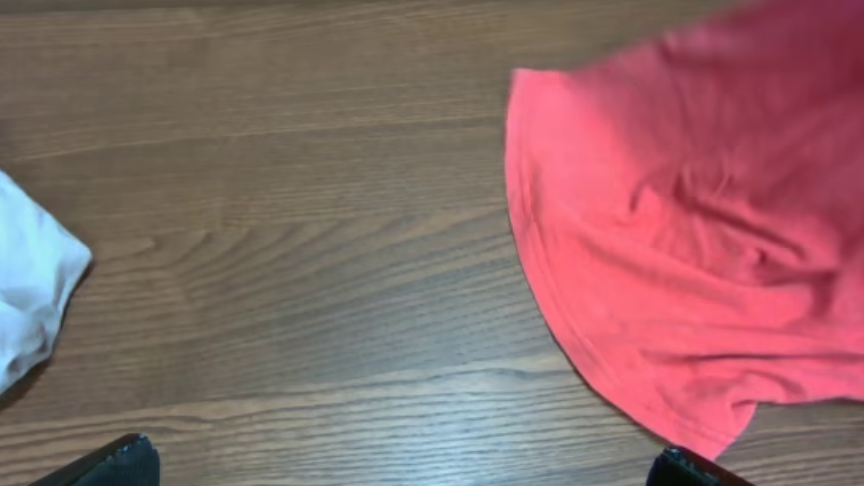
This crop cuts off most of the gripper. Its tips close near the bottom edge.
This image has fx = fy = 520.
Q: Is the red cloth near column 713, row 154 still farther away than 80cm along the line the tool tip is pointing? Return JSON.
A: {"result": false}
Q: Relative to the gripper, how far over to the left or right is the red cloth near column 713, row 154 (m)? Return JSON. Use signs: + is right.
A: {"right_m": 0.246}
